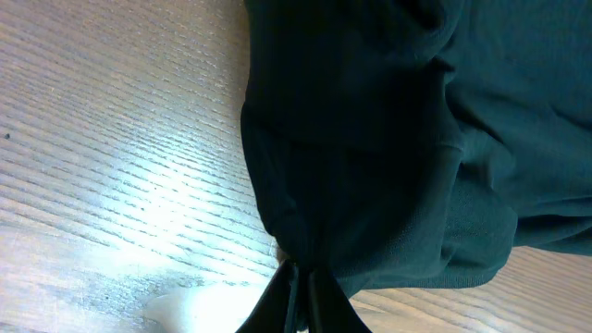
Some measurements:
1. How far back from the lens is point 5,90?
roughly 6.0 inches
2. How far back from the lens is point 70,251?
roughly 7.1 inches
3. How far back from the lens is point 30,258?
roughly 6.9 inches
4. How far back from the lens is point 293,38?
roughly 6.7 inches
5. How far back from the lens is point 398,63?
roughly 7.2 inches
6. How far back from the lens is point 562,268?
roughly 10.4 inches
